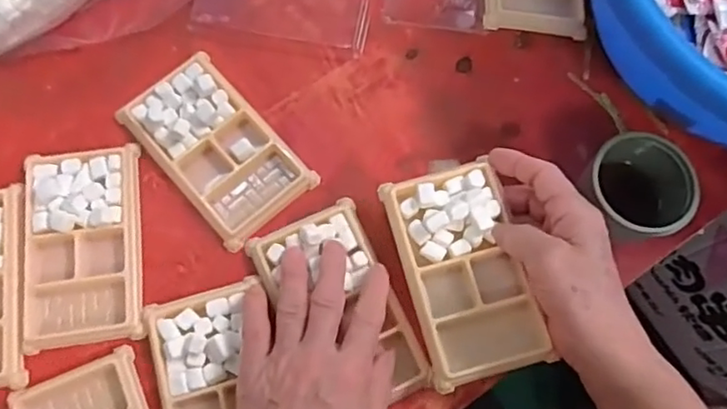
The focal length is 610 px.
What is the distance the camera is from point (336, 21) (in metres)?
0.479

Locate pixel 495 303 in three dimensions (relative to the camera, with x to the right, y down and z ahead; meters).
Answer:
(0.083, 0.063, 0.386)

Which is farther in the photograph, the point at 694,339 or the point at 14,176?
the point at 694,339

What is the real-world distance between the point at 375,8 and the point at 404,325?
0.248m

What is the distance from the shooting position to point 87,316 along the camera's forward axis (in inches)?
15.98

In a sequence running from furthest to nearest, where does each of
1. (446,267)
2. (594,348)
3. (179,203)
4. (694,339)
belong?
(694,339) → (179,203) → (446,267) → (594,348)

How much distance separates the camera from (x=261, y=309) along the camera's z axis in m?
0.384

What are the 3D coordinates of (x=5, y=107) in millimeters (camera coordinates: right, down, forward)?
(-261, -70, 441)

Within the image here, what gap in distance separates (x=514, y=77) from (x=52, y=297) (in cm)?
36.7

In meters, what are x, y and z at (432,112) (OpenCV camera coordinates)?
(0.052, -0.069, 0.460)

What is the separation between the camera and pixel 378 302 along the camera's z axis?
1.261ft

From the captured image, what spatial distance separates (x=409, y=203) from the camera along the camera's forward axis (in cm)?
40.1

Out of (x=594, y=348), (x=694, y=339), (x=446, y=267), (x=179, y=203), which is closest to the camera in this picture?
(x=594, y=348)

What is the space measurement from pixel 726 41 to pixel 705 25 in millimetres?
19

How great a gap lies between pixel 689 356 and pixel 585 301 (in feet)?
1.799

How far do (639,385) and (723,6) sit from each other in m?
0.310

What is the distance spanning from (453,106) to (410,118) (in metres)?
0.034

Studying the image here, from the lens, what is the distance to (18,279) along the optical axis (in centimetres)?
40.4

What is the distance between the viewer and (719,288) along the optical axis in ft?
2.168

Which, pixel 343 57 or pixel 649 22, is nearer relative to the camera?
pixel 649 22

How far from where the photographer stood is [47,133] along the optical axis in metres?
0.437

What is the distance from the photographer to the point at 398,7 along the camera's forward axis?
48.3 centimetres

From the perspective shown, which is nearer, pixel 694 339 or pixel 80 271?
pixel 80 271
